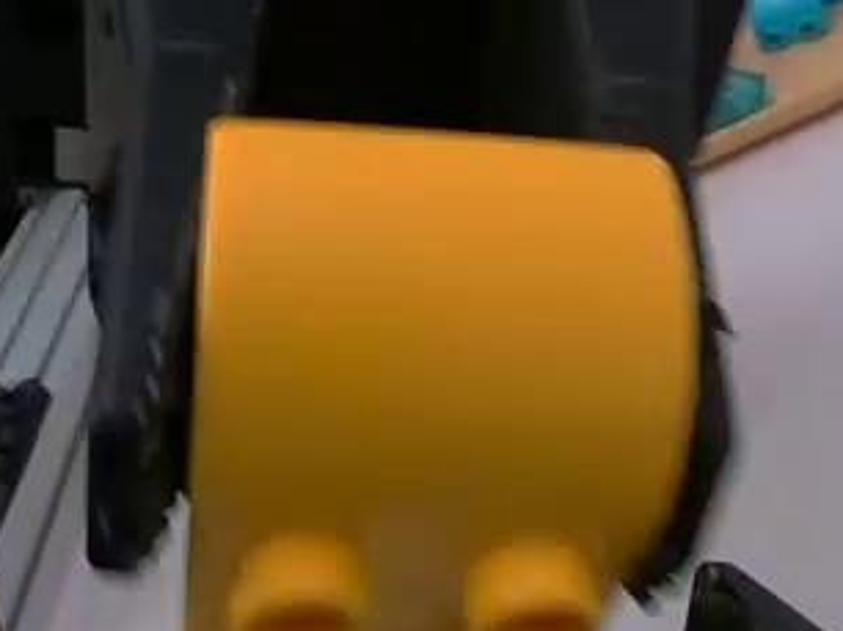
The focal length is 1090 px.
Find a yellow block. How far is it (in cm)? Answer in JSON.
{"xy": [450, 323], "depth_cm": 6.8}
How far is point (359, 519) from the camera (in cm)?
7.1
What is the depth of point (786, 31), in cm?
48.8
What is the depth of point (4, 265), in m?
0.749
